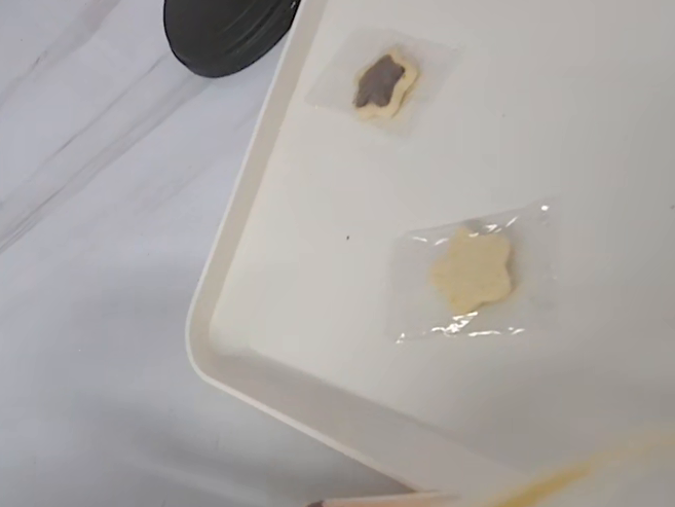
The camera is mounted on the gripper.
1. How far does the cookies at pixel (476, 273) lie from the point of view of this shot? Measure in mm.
276
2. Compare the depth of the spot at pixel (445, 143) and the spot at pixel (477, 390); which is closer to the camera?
spot at pixel (477, 390)
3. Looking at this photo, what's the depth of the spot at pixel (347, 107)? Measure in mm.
338
